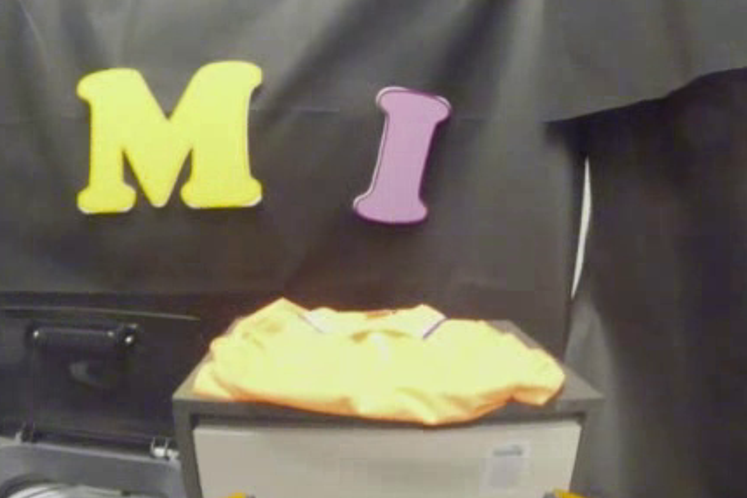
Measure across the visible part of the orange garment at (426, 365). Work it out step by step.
Actual size ≈ 31.9 cm
Edges: (212, 343), (563, 379)
Apparent size = sqrt((563 - 212)^2 + (379 - 343)^2) = 353 px
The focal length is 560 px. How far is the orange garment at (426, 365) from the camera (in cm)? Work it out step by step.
Depth = focal length * actual size / apparent size = 560 * 31.9 / 353 = 50.6 cm
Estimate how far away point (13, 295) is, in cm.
91.9
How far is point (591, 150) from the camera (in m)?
0.998
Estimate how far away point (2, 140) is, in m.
0.855
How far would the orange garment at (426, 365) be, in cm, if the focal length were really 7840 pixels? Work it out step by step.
Depth = focal length * actual size / apparent size = 7840 * 31.9 / 353 = 708.5 cm
